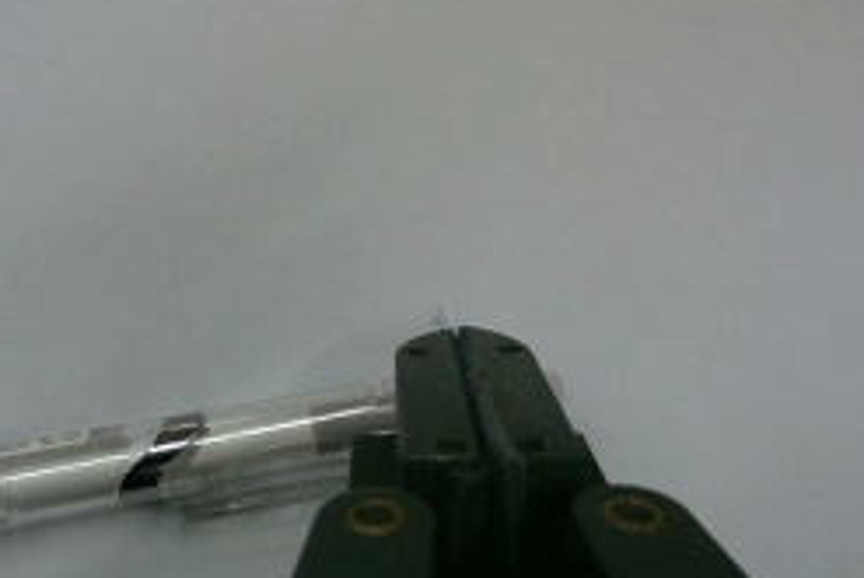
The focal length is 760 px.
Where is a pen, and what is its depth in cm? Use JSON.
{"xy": [253, 453], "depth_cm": 11.3}
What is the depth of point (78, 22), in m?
0.146
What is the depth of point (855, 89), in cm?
14.7
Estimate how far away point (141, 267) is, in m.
0.126
